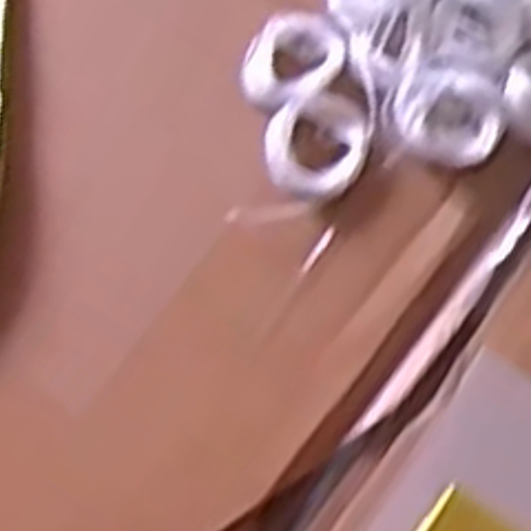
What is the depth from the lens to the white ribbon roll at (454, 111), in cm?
39.5
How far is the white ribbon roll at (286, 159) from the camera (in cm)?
39.8
